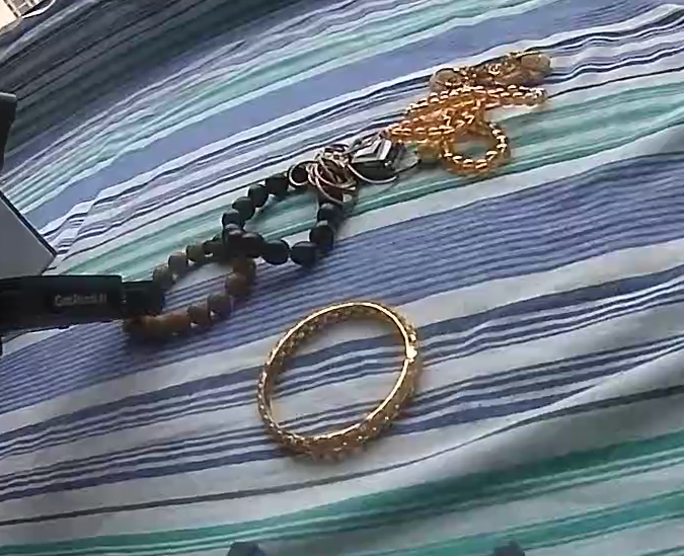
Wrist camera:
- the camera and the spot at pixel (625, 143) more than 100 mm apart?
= yes
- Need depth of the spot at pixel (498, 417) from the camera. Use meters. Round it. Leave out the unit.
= 0.20
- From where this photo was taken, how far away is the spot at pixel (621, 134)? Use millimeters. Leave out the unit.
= 271
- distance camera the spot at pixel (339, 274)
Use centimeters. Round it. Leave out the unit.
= 28
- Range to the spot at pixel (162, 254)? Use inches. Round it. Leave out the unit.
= 14
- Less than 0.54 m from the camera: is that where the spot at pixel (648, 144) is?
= yes
